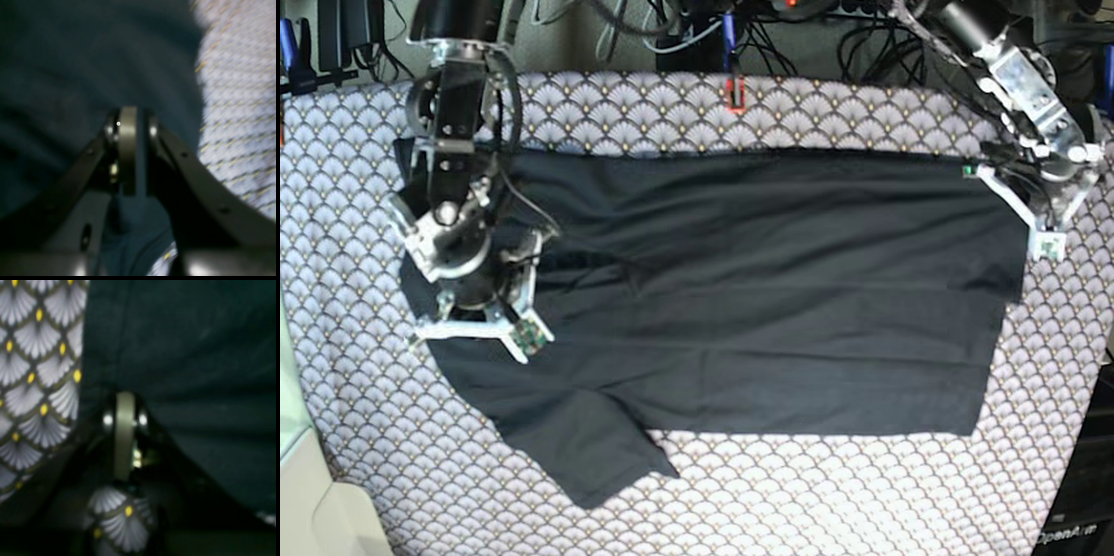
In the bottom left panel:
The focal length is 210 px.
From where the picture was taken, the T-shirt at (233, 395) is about 4.5 inches away.
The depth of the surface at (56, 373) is 4.8 inches.
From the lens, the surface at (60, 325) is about 4.6 inches away.
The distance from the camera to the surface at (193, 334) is 4.2 inches.
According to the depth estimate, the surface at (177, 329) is 4.3 inches from the camera.
